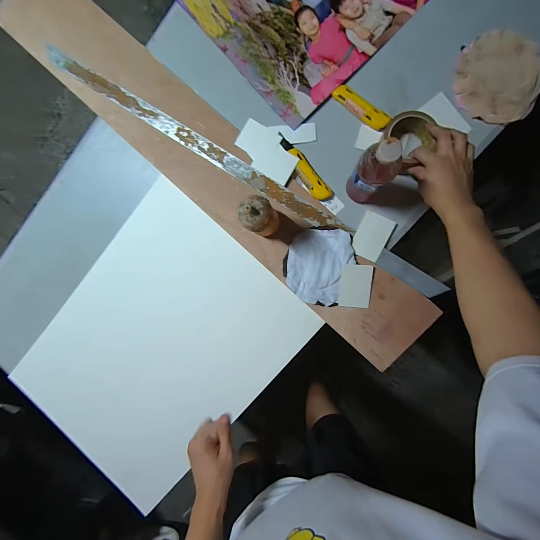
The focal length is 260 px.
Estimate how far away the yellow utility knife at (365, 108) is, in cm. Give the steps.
Opposite edges: (334, 89), (386, 126)
Real size across the view: about 12.8 cm
Size in pixels = sqrt((386 - 334)^2 + (126 - 89)^2) = 64 px
Distance from the camera = focal length * real size / size in pixels = 260 * 12.8 / 64 = 52.0 cm
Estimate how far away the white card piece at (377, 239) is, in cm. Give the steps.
Opposite edges: (382, 216), (361, 257)
Real size across the view: about 9.6 cm
Size in pixels = sqrt((382 - 361)^2 + (257 - 216)^2) = 46 px
Distance from the camera = focal length * real size / size in pixels = 260 * 9.6 / 46 = 54.3 cm
